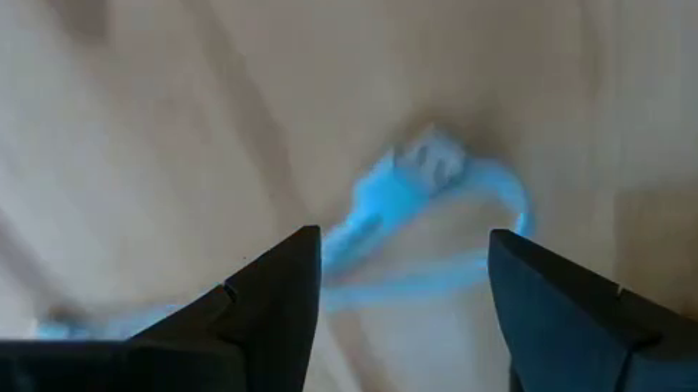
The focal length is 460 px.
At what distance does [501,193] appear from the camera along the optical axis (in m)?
0.123

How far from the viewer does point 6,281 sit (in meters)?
0.162

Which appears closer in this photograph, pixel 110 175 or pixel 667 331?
pixel 667 331

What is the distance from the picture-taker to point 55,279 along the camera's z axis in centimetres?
15.9

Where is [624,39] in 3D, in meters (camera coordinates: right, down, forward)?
(0.061, -0.035, 0.098)

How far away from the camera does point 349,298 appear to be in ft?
0.493

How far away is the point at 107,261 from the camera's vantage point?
0.151 metres

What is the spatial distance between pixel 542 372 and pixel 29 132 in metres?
0.138

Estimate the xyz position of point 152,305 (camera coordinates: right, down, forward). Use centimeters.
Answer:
(-6.7, 3.7, 16.1)

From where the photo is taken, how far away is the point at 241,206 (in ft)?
0.439

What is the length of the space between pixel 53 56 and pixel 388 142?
85mm

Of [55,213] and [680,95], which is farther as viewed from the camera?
[55,213]

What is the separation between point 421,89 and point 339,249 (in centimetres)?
5.2

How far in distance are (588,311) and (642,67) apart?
66mm

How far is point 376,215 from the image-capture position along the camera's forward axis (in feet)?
0.415

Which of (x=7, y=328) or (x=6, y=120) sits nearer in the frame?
(x=6, y=120)

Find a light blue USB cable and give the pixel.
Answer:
[395, 208]

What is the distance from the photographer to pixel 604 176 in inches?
4.63
